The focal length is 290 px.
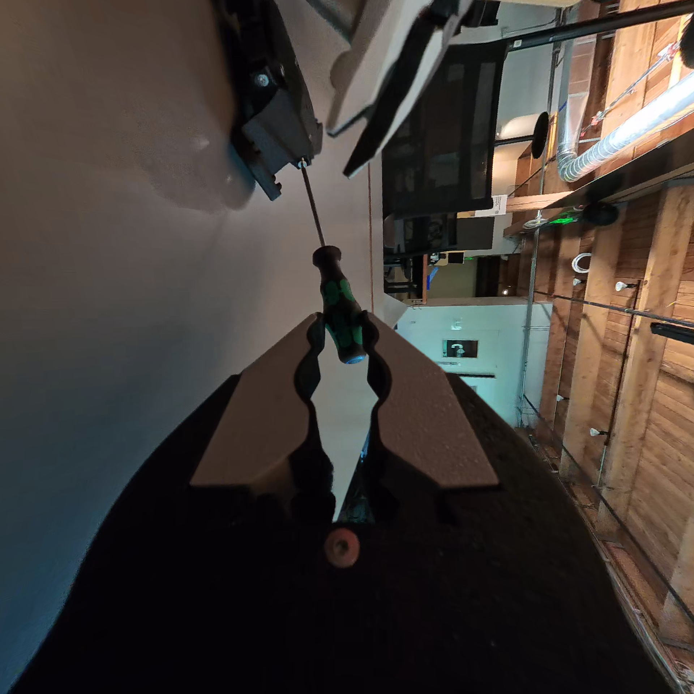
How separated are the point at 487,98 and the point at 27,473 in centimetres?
124.1

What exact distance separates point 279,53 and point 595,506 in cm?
626.4

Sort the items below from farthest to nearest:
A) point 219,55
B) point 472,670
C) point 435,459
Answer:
1. point 219,55
2. point 435,459
3. point 472,670

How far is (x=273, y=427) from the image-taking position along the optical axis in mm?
76

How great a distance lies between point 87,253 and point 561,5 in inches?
23.36

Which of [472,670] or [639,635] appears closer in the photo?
[472,670]

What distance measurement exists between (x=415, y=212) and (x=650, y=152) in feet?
8.826

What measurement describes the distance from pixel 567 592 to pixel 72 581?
137mm

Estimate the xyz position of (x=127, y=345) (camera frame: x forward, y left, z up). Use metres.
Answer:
(0.109, 0.082, 0.000)

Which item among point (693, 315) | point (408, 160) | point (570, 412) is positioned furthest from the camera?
point (570, 412)

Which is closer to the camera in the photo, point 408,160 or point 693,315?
point 408,160

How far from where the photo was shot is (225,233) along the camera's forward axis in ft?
0.527

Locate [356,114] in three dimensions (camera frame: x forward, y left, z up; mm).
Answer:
(157, -5, 126)

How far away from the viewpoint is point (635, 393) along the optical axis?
11.862 ft

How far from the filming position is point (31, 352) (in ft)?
0.271

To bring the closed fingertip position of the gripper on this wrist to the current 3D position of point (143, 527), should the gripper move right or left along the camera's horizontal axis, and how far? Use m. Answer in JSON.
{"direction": "left", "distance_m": 0.038}

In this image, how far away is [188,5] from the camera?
0.133 m

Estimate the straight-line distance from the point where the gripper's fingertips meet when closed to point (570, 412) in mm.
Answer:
6225

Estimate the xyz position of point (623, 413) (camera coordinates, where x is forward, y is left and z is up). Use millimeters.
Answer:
(3726, -3536, -853)

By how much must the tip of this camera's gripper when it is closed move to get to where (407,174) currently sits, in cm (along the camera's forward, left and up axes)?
(80.4, -19.8, 55.2)

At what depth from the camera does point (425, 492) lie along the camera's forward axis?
6.3 cm

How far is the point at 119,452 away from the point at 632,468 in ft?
18.303

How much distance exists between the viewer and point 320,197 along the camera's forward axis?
30.1cm

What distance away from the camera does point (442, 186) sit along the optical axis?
3.184ft

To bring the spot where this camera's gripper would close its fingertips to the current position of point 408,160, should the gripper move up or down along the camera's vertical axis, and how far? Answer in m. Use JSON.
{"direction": "up", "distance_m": 0.589}

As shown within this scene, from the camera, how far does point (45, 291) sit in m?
0.085

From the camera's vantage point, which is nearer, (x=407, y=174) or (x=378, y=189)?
(x=378, y=189)
